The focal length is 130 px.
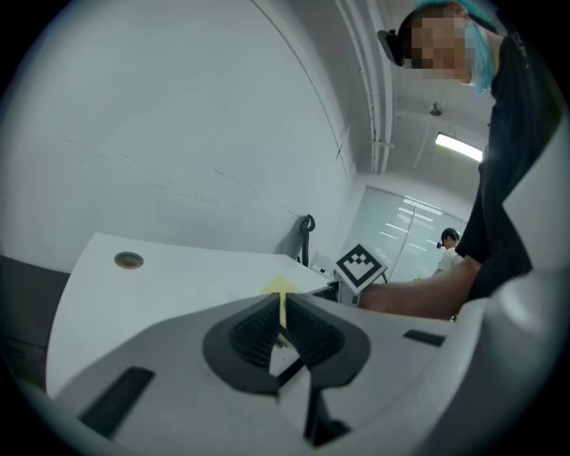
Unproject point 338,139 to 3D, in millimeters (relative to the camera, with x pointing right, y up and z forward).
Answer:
(704, 1159, 1501)

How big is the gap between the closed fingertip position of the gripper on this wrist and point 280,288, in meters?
0.181

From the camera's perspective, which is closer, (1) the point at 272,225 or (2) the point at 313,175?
(1) the point at 272,225

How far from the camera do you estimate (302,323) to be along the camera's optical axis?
3.22 inches

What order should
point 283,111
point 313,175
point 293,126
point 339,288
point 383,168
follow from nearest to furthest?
1. point 339,288
2. point 283,111
3. point 293,126
4. point 313,175
5. point 383,168

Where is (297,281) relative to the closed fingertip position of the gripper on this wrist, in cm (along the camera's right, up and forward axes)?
(4.4, -16.4, 40.9)

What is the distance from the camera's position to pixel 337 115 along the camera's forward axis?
1.296m

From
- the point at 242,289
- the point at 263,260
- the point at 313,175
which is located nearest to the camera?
the point at 242,289

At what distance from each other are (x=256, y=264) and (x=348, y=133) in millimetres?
2269

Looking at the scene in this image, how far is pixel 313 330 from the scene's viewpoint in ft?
0.232

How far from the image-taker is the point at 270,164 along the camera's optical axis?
33.32 inches

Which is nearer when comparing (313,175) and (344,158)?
(313,175)

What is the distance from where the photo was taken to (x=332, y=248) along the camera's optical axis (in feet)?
8.810

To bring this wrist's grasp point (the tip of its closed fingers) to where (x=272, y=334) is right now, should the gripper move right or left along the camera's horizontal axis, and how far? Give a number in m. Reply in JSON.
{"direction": "left", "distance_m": 0.018}

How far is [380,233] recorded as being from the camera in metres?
2.285

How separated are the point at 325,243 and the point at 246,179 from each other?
2.000 metres

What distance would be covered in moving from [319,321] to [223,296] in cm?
26.6

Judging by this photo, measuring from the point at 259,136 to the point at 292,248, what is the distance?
113.9 cm

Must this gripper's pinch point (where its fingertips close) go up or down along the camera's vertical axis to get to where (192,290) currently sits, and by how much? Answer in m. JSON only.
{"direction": "down", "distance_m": 0.076}

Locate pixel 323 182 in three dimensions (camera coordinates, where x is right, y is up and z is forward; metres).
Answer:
(0.468, 0.555, 1.541)

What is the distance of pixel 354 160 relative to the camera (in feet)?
7.596

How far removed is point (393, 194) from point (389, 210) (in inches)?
13.94

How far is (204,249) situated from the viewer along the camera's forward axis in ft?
1.416

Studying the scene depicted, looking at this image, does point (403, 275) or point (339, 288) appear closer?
point (339, 288)

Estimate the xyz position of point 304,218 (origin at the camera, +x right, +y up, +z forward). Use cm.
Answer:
(21.1, 10.3, 146.2)

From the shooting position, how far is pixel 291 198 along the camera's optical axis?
1.164 metres

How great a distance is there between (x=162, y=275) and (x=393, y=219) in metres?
3.095
